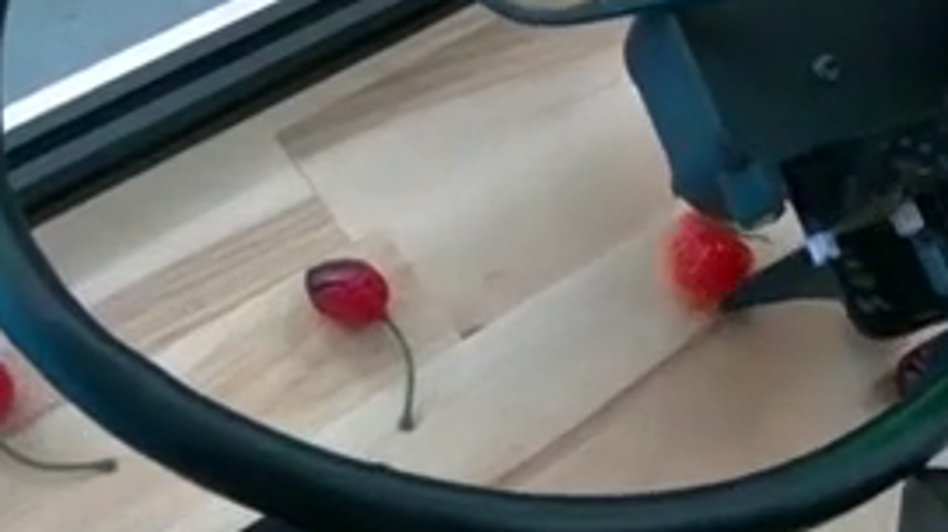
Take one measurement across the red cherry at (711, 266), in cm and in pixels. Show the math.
True span ≈ 2.5 cm
Edges: (674, 229), (734, 288)
Span in pixels = √((734 - 674)² + (288 - 229)²) = 84 px
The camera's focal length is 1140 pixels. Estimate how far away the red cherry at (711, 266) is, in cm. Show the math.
Distance from the camera = focal length × true span / span in pixels = 1140 × 2.5 / 84 = 33.9 cm
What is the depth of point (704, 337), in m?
0.334
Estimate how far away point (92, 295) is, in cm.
31.7
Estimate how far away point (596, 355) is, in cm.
32.7
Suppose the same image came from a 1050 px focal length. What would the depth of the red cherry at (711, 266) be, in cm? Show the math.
Distance from the camera = focal length × true span / span in pixels = 1050 × 2.5 / 84 = 31.2 cm
